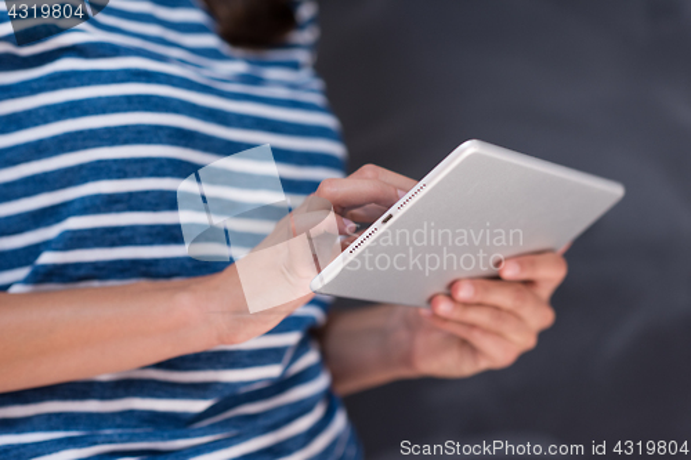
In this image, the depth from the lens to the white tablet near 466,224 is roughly 0.404 m.
